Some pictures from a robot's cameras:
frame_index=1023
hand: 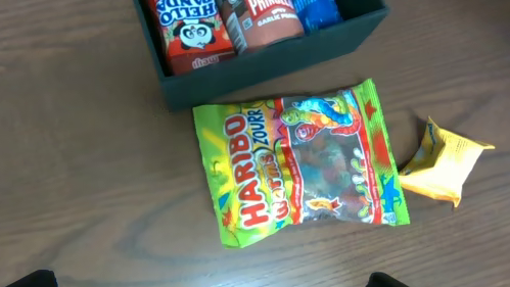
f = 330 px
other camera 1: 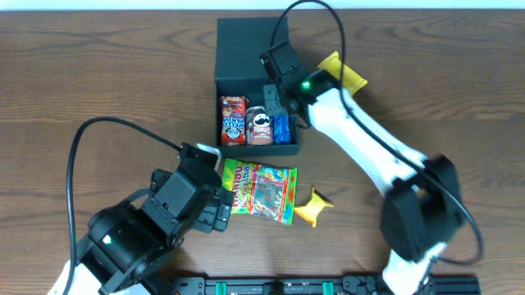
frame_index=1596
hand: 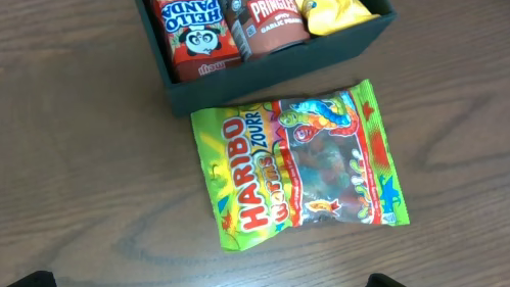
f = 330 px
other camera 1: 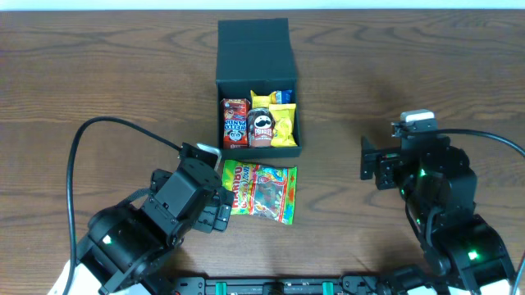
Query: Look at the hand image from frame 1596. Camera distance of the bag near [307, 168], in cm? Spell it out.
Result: Thirty centimetres.
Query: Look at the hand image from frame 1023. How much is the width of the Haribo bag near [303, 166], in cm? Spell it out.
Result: Twelve centimetres.
